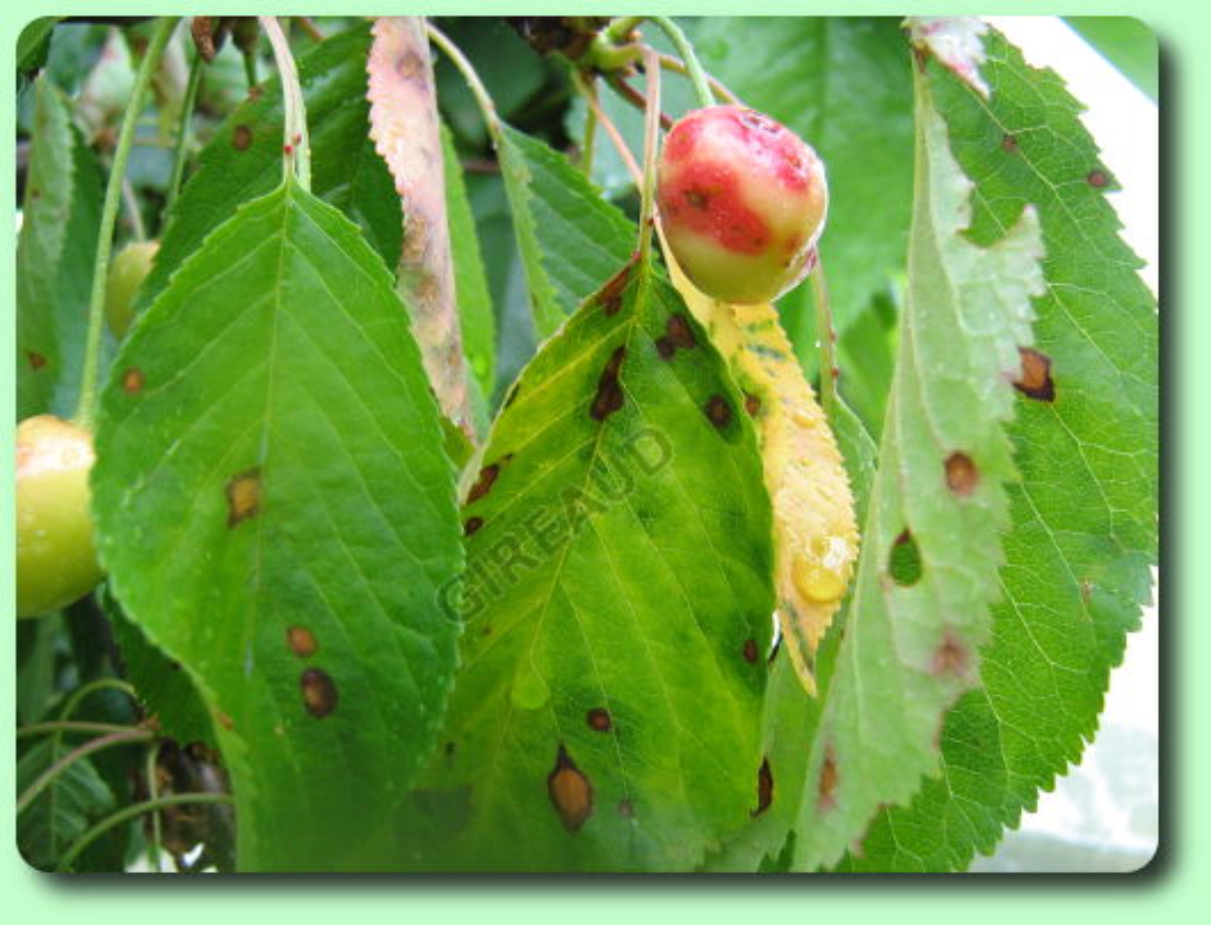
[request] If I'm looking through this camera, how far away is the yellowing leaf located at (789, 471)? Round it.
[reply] about 0.22 m
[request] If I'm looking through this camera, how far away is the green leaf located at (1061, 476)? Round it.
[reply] about 0.23 m
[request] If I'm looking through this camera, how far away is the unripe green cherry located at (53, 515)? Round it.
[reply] about 0.22 m
